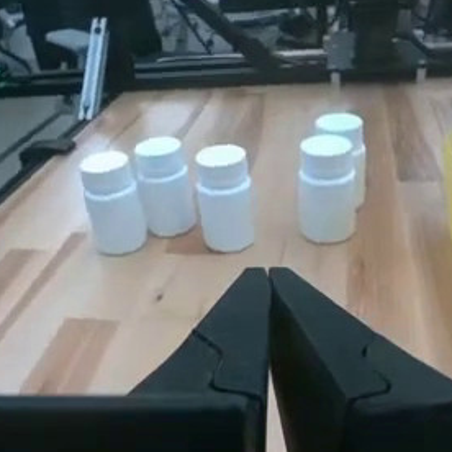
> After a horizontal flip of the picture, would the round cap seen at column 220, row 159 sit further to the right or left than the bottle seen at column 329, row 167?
right
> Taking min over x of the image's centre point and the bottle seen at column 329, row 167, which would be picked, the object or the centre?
the centre
